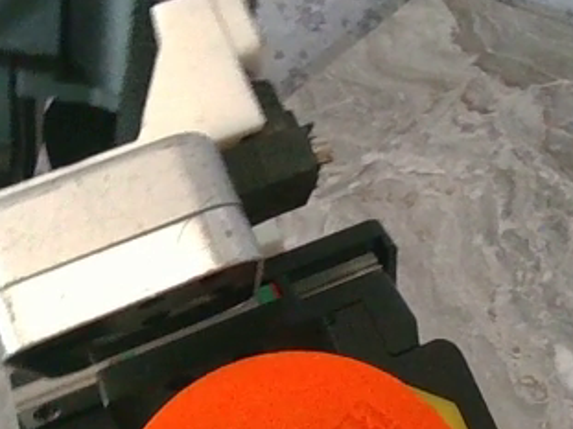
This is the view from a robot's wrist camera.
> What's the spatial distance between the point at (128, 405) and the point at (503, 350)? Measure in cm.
36.5
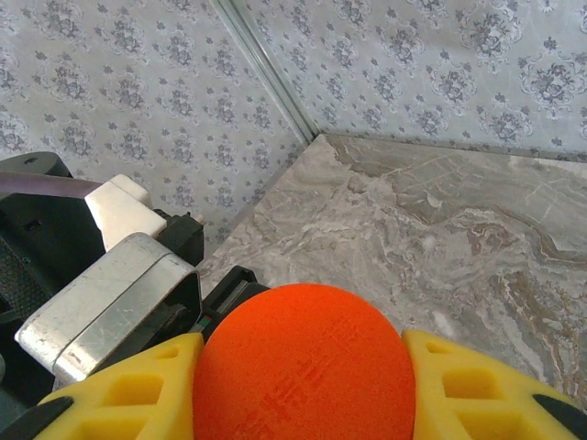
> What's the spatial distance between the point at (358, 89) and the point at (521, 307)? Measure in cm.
42.2
